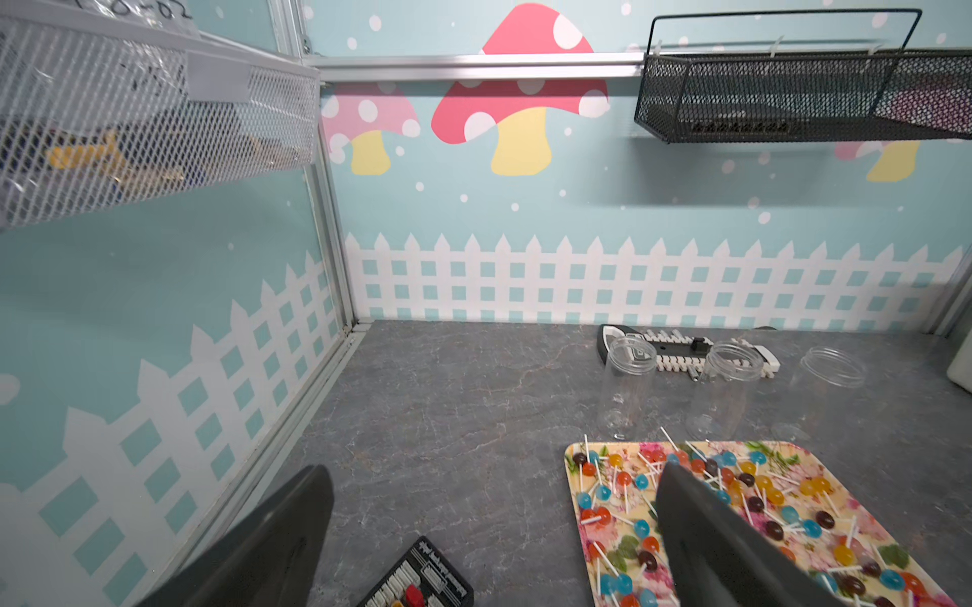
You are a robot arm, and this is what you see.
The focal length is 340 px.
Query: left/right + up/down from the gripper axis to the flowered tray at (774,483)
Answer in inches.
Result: The gripper should go 12.3 in to the right and 10.0 in down.
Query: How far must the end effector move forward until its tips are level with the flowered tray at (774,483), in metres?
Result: 0.181 m along the approach axis.
